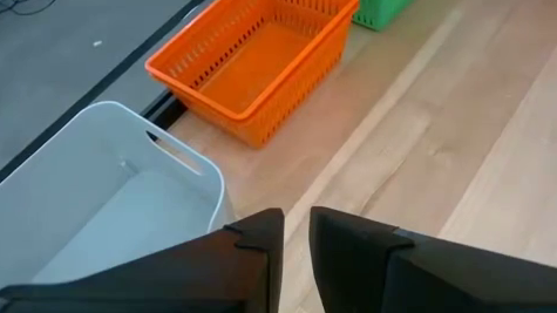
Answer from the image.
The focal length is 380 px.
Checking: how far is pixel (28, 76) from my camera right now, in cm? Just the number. 164.9
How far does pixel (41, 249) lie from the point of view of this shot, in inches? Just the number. 11.3
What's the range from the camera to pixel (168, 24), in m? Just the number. 1.786
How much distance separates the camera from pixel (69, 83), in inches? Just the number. 62.5
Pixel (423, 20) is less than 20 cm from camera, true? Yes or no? no
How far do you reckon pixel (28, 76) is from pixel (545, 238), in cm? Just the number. 195.1
